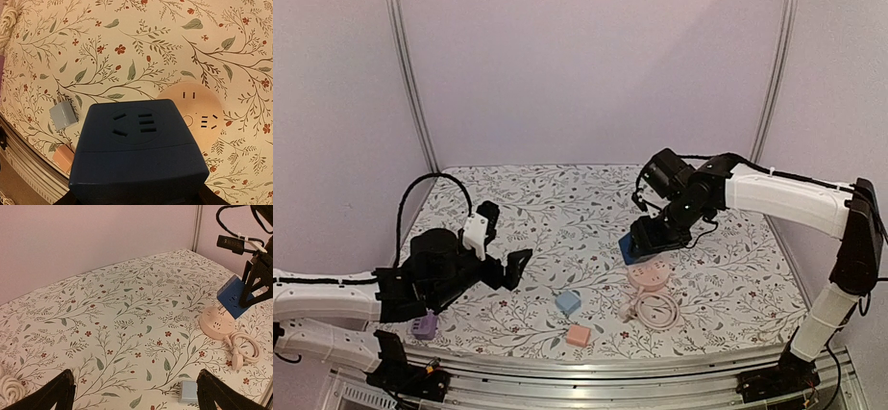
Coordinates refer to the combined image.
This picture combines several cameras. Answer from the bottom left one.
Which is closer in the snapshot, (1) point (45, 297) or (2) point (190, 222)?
(1) point (45, 297)

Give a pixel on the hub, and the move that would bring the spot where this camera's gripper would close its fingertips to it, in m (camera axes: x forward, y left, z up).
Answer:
(217,323), offset (0.236, -0.210, 0.006)

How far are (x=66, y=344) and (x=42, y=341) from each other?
7.8cm

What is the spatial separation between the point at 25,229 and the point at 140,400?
600 millimetres

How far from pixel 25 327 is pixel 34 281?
0.716 feet

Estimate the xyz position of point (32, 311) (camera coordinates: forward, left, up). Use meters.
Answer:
(0.406, 0.346, -0.021)

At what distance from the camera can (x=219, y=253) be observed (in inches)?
27.83

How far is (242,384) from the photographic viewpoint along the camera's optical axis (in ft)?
0.743

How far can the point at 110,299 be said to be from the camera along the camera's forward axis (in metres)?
0.449

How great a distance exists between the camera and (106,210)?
0.480 m

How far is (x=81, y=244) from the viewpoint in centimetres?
51.2

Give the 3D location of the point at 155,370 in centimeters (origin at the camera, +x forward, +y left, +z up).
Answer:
(27.5, -4.2, -13.3)

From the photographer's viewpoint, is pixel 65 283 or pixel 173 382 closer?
pixel 173 382

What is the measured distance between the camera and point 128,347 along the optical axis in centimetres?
32.0

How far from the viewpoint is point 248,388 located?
0.217 meters

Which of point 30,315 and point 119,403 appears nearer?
point 119,403

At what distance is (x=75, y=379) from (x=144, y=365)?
14.7 centimetres

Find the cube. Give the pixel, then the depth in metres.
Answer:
(234,296), 0.224 metres

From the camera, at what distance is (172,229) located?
2.276 ft
